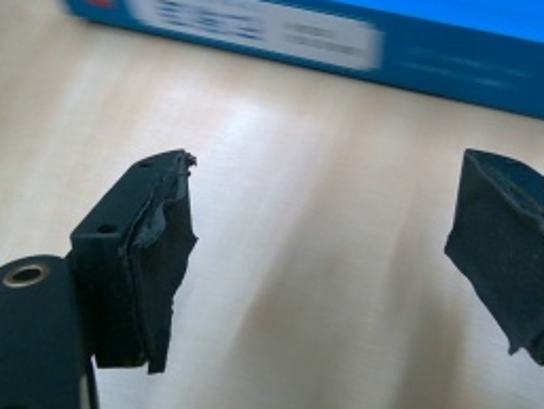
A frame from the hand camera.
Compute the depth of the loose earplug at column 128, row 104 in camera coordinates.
No loose earplug in view, so I can't say.
How far is it from pixel column 451, row 301 over to pixel column 240, row 378?
2.2 inches.
Estimate depth: pixel column 377, row 350.
4.5 inches.
What's the z-distance of the blue book at column 434, row 13 from the camera?
4.6 inches.
